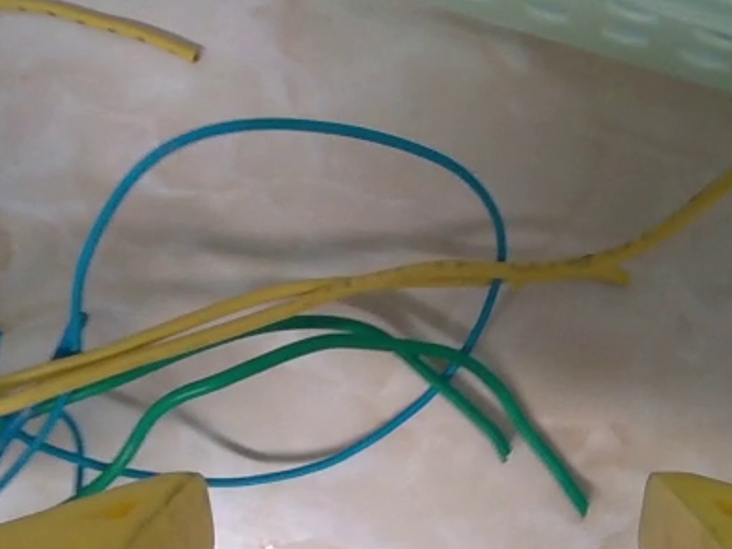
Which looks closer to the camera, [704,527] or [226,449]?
[704,527]

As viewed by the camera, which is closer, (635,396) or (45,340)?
(635,396)

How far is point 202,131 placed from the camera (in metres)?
0.170

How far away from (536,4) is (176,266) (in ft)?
0.319

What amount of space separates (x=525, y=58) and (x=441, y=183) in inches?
1.27

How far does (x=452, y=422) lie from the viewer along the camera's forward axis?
157 millimetres

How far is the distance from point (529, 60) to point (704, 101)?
1.46 inches

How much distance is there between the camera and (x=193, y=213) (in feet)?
0.560

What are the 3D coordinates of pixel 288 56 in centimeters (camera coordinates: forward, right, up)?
(16.5, -1.7, 4.9)

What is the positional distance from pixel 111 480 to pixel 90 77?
0.094 m

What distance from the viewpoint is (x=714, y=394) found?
14.4 cm

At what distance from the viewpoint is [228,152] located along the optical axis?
168 mm

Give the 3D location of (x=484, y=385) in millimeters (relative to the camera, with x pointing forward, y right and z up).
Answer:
(155, 25, -23)

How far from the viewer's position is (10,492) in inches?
7.15

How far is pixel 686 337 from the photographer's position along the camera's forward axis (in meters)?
0.145

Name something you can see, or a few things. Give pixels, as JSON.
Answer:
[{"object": "yellow strand", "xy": [572, 269]}]

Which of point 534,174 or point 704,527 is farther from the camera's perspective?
point 534,174

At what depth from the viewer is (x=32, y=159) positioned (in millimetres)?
180
